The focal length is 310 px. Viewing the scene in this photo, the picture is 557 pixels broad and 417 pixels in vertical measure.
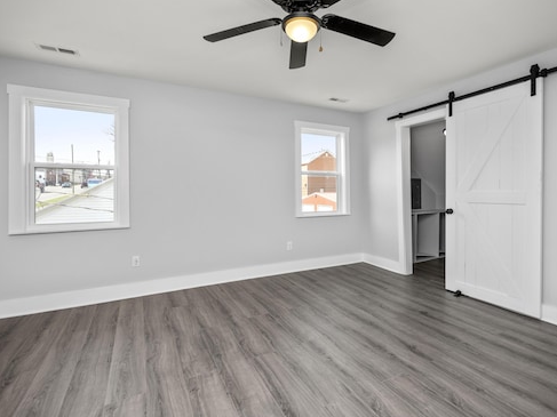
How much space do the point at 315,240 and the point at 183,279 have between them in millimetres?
2062

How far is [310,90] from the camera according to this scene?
407cm

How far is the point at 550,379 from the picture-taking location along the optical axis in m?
1.96

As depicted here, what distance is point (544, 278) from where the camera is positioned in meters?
2.85

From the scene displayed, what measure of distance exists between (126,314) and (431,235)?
5.14 meters

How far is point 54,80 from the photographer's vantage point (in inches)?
134

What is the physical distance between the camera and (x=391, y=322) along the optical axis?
2.92 metres

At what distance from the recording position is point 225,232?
434 cm

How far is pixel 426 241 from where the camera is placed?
577 centimetres

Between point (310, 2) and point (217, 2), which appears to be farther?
point (217, 2)

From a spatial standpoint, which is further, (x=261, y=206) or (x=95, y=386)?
(x=261, y=206)

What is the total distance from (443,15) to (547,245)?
237 centimetres

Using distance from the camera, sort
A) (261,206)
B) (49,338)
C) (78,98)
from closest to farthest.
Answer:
(49,338)
(78,98)
(261,206)

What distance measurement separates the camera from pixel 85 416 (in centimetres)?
187

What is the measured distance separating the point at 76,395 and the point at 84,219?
2151 mm

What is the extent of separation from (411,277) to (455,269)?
824mm

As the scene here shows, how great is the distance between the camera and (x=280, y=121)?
462cm

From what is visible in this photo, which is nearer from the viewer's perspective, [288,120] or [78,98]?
[78,98]

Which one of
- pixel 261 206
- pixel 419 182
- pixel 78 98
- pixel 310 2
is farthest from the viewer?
pixel 419 182

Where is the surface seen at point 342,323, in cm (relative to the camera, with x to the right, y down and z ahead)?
(63, 110, 294)

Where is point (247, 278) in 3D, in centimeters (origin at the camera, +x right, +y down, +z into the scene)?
(-42, 99, 448)

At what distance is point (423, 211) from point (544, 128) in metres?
2.69

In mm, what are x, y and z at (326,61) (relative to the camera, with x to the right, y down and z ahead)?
(513, -1553, 3109)
